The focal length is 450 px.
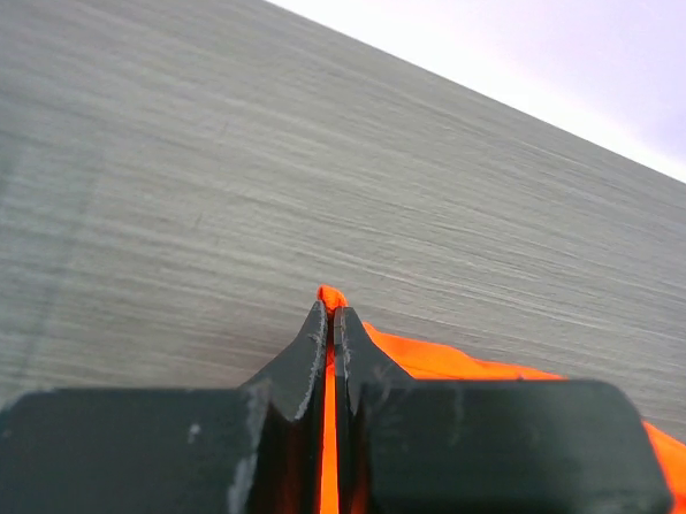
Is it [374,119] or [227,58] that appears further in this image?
[374,119]

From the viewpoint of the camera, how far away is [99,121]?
26.6cm

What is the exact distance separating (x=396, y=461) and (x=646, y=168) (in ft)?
1.885

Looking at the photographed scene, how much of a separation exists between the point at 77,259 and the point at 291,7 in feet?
0.908

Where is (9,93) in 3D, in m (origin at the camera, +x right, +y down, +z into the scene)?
(-0.187, -0.092, 0.253)

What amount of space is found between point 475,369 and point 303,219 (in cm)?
14.8

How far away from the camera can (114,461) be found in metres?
0.030

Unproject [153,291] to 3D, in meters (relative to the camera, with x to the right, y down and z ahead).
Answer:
(-0.100, 0.018, 0.239)

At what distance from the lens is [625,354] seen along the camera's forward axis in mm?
356

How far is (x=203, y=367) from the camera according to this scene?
0.233 metres

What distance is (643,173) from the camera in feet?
1.586

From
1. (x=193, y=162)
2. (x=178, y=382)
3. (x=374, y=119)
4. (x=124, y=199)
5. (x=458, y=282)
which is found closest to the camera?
(x=178, y=382)

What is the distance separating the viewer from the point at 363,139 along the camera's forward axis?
1.123 ft

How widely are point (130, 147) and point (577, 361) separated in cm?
34.0

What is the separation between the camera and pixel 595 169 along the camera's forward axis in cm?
45.0

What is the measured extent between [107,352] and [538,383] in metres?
0.228

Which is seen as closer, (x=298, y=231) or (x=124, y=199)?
(x=124, y=199)

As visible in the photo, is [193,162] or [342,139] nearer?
[193,162]

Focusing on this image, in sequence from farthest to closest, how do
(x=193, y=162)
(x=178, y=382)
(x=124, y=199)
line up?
(x=193, y=162) > (x=124, y=199) > (x=178, y=382)

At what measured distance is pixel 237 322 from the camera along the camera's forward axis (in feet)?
0.818

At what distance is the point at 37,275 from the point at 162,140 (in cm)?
10.6

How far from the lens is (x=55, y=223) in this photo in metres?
0.234

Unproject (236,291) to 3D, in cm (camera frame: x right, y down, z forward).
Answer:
(-6.0, 2.0, 25.7)
